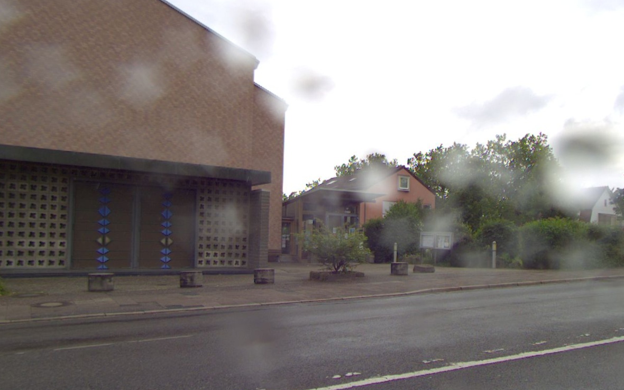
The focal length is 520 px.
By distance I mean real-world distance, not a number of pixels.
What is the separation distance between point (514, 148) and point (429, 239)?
1647 inches

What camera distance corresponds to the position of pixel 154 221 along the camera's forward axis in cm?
1995

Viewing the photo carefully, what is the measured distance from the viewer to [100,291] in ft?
40.7

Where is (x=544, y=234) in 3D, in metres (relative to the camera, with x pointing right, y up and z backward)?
(10.02, -1.65, -21.82)

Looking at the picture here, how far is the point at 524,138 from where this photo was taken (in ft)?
220

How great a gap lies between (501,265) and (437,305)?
39.3 ft

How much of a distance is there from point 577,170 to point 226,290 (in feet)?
146

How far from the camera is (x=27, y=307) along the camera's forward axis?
10.2m

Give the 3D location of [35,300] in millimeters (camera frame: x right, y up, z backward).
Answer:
(-5746, -2113, -11044)

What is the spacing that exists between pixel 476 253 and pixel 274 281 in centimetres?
1367

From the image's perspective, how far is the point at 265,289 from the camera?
44.1 feet

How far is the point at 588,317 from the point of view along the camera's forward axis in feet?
27.1

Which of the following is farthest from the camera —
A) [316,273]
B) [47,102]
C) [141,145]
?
[141,145]

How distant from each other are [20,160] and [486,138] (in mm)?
58629

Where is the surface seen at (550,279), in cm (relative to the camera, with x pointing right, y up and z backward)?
(768, -261, -1630)

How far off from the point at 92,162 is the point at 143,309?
9.02m

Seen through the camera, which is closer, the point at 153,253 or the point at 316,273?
the point at 316,273

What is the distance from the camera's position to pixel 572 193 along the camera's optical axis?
153ft

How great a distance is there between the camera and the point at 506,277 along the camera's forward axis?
635 inches

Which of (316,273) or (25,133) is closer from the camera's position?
(316,273)

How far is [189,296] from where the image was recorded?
11992mm

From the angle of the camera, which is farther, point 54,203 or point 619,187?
point 619,187

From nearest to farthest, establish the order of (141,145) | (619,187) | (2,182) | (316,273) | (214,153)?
1. (316,273)
2. (2,182)
3. (141,145)
4. (214,153)
5. (619,187)
